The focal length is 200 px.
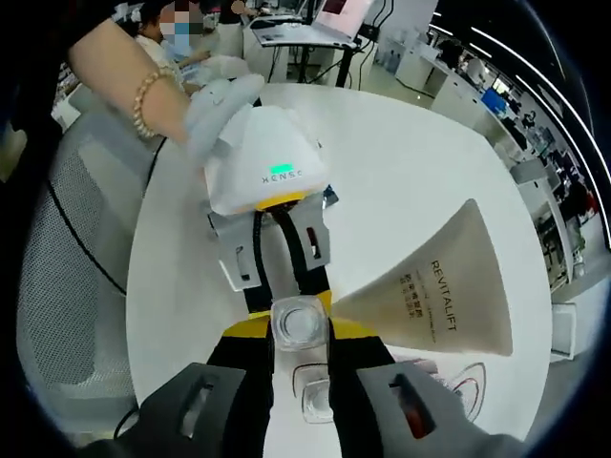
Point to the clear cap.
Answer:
(300,324)

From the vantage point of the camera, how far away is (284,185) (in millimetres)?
84

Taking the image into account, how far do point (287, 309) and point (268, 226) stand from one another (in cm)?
16.4

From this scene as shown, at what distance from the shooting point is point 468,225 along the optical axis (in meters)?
0.055

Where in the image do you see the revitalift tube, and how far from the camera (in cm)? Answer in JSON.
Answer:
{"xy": [439, 286], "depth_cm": 6.8}

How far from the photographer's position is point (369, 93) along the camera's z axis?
476mm

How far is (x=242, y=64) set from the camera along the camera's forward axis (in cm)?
104.0

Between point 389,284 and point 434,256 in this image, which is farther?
point 389,284

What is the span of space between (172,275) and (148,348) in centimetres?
10.4

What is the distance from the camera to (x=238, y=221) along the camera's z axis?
0.145 m

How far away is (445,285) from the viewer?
0.065 metres

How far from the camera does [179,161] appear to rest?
0.925ft

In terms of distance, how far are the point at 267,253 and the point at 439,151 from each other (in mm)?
480

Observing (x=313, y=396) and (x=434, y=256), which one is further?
(x=313, y=396)

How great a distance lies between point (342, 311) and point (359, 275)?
8.0 cm

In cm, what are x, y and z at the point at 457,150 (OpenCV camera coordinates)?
(46.0, -23.4, 42.7)

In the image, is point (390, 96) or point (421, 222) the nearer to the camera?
point (421, 222)

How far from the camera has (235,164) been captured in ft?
0.258

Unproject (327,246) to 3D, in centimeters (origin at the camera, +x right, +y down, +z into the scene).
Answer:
(2.2, 1.4, 16.8)
